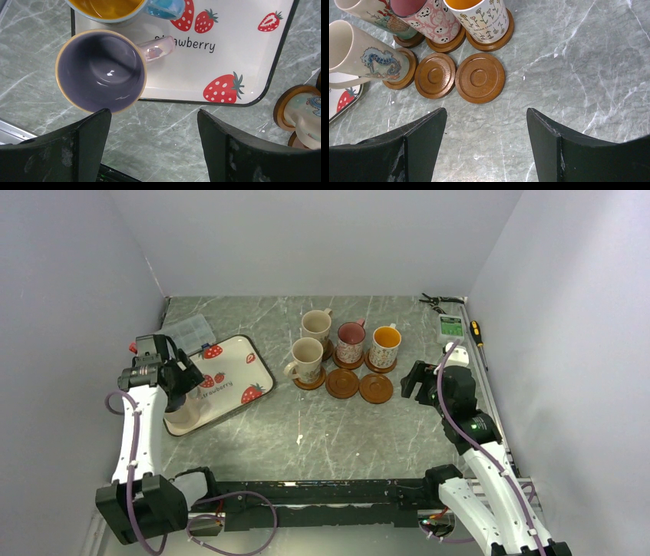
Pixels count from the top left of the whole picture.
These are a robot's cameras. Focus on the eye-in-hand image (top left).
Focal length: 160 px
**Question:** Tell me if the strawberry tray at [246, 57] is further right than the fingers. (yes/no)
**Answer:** yes

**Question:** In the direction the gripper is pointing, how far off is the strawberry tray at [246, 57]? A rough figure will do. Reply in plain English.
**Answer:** About 6 inches along the axis.

